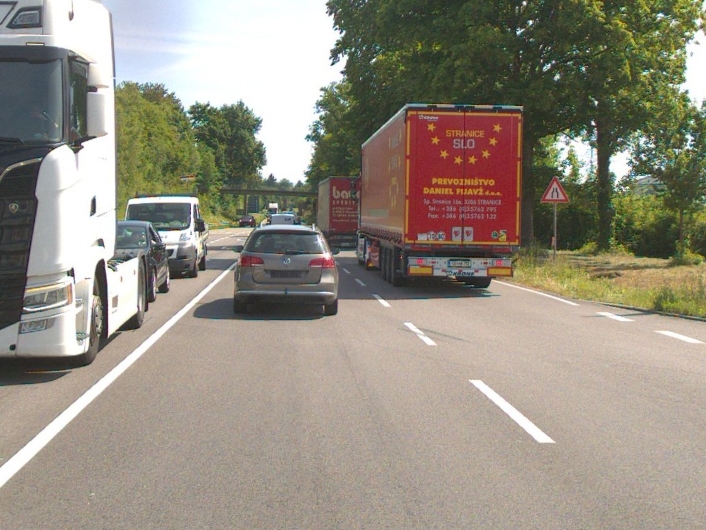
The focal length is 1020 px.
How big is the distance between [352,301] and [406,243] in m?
2.27

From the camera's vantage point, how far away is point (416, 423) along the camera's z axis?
26.3 feet

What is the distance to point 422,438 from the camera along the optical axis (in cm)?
750

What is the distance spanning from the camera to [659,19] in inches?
1540

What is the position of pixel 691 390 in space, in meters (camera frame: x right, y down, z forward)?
(3.28, 1.16, 10.12)

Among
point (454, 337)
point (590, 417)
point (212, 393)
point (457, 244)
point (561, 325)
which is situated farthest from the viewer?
point (457, 244)

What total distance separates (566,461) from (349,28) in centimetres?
5708

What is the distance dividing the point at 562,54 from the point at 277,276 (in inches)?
987

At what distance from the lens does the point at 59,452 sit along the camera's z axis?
6.82 meters

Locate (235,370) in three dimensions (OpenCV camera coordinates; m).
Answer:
(-1.23, 1.05, 10.73)

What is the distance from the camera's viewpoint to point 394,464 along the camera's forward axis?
21.7 feet

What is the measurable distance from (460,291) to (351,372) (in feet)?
43.6

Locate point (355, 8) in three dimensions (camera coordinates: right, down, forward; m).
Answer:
(0.17, -15.07, 62.63)

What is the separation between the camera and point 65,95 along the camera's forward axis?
966 cm

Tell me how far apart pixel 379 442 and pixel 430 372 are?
11.6 feet

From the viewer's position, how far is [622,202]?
54.9 meters

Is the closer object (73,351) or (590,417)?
(590,417)

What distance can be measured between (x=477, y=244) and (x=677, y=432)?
14.1 m

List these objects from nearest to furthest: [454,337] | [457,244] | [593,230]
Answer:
1. [454,337]
2. [457,244]
3. [593,230]

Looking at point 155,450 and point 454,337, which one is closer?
point 155,450

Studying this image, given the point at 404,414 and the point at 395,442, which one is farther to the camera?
the point at 404,414

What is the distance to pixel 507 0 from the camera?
126 ft

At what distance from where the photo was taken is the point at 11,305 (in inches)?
373
